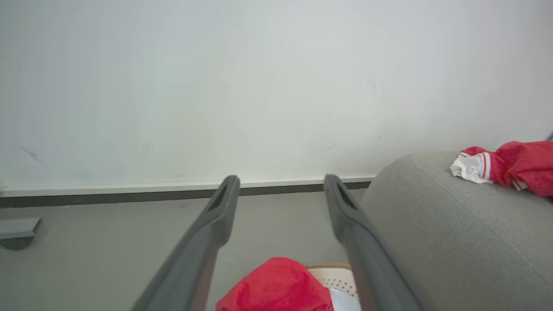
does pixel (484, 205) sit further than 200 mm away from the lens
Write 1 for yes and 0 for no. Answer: 1
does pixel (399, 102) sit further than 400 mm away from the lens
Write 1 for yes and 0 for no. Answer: 1
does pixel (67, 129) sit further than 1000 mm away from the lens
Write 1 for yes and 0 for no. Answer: 0
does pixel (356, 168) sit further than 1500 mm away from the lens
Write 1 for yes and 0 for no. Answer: 0
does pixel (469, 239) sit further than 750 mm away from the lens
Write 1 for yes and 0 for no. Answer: 0
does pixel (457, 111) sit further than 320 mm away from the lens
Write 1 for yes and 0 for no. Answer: 1
